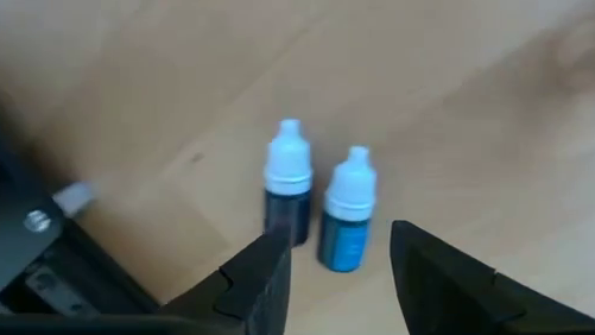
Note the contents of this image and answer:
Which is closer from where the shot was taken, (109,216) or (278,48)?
(278,48)

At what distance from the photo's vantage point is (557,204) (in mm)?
142

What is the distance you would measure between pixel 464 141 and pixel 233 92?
3.42 inches

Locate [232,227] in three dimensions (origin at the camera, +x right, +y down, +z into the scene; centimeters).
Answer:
(-2.8, 2.6, 16.5)

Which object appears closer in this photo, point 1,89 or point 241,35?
point 241,35

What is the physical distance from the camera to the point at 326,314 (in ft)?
0.56

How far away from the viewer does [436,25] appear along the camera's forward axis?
125mm

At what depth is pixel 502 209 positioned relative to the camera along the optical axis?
14.6 centimetres

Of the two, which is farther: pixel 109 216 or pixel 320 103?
pixel 109 216

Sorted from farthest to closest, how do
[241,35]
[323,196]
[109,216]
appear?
[109,216]
[323,196]
[241,35]

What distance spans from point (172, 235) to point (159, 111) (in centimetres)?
5.7

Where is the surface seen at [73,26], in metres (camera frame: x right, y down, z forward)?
(-0.085, -0.053, 0.144)

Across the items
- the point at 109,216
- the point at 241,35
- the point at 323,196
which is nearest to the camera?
the point at 241,35

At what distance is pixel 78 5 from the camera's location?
0.460 feet

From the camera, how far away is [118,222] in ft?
0.58

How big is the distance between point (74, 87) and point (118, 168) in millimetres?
37

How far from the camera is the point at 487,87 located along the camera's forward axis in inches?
5.14

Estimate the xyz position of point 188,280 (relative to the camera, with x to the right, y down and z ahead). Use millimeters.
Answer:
(-52, 54, 183)

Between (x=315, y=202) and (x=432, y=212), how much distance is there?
4.6cm

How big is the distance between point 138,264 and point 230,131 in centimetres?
8.6

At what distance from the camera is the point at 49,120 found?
0.16 m

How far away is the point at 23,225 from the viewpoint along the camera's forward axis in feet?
0.51

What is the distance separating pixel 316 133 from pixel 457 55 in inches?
2.17
